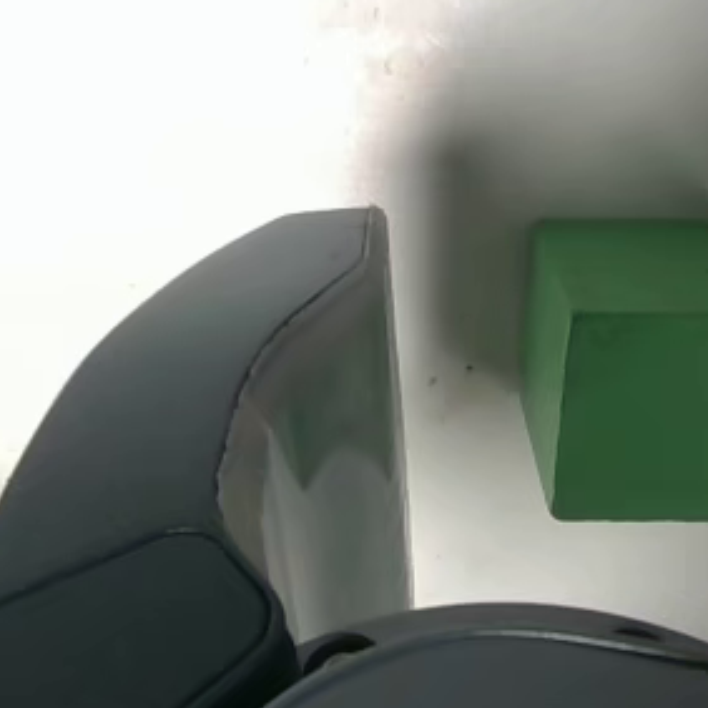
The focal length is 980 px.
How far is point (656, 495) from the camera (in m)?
0.167
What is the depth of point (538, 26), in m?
0.171
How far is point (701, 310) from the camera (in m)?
0.153
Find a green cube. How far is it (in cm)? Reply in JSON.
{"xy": [671, 345], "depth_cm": 15.4}
